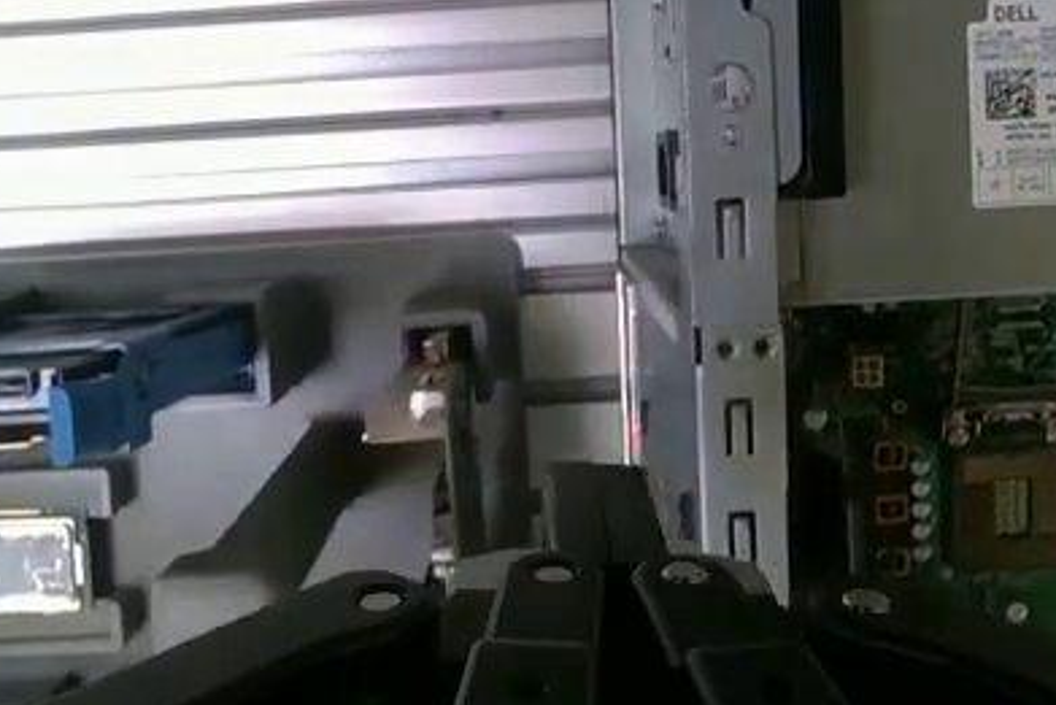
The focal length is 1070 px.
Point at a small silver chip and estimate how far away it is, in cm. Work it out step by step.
Pixel: (36, 552)
Edges: (35, 511), (35, 614)
Size in the image = 614 - 511 = 103 px
Real size ≈ 3.6 cm
Distance from the camera = focal length * real size / size in the image = 1070 * 3.6 / 103 = 37.4 cm
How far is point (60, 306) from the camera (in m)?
0.38
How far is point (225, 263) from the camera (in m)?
0.38
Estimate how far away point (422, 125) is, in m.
0.37
